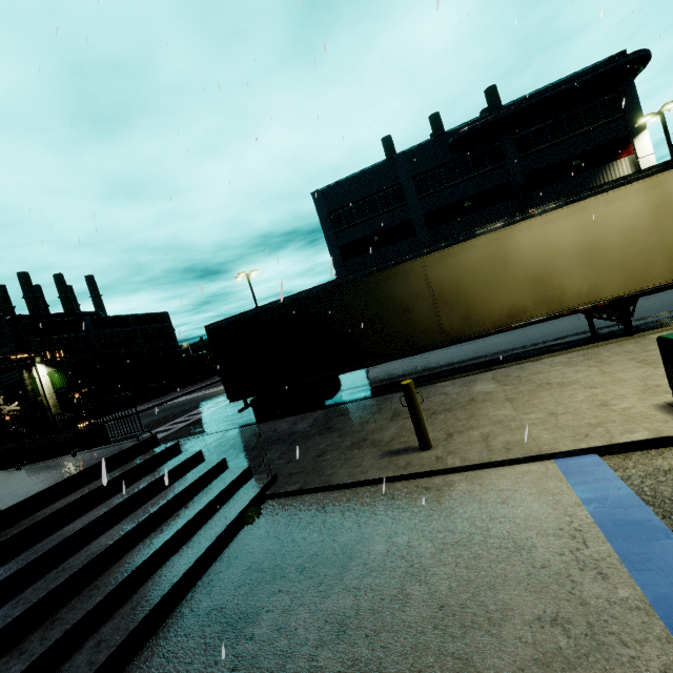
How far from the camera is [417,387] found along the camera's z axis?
9867mm

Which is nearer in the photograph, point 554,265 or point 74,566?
point 74,566

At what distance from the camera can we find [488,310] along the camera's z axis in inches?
357

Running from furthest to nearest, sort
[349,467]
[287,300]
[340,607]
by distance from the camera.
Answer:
[287,300] > [349,467] > [340,607]

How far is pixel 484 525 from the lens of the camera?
3.67 meters

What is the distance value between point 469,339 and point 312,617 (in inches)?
303

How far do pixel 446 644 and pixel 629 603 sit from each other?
1.36m

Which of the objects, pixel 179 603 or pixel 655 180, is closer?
pixel 179 603

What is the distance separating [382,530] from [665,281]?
8.88m

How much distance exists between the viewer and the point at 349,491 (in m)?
5.29

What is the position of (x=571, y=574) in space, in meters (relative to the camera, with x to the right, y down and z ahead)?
(1.96, 1.98, 2.80)

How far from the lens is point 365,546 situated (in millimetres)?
3922

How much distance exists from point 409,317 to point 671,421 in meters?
6.03

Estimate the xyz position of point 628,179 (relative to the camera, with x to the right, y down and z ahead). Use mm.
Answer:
(6805, -3666, 7848)

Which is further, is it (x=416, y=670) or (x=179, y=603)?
(x=179, y=603)

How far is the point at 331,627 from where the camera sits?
3002 millimetres

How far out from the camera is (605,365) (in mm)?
7012

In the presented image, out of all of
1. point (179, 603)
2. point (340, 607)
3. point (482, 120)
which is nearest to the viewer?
point (340, 607)

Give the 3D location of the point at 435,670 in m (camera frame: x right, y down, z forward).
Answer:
(0.71, 2.38, 2.40)

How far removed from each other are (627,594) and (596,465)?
6.22ft

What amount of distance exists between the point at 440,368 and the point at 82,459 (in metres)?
10.8

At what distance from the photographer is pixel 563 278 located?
27.8 ft

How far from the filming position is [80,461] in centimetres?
656
